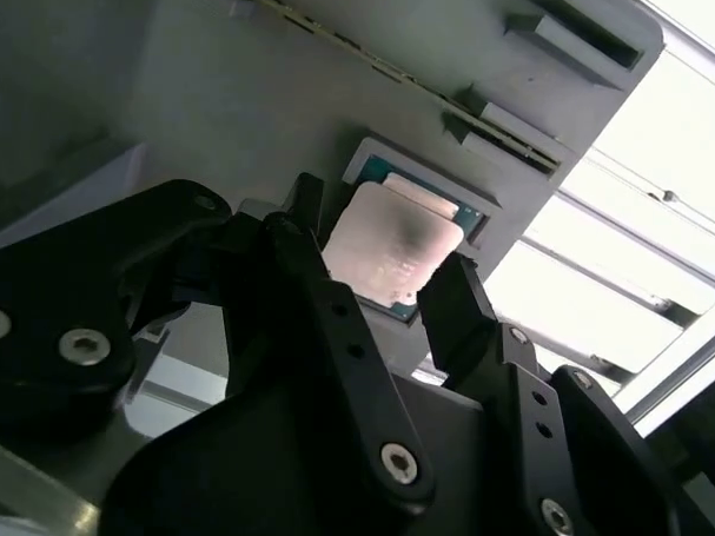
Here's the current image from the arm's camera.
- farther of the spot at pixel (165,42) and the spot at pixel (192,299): the spot at pixel (165,42)
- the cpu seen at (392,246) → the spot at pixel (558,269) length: 7.9 cm
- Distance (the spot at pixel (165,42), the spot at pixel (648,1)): 15.8 cm
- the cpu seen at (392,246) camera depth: 17.0 cm
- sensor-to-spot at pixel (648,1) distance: 15.0 cm
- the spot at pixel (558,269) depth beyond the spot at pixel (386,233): 3.2 cm
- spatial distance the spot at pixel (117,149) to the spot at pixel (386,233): 9.8 cm
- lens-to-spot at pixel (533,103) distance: 15.9 cm
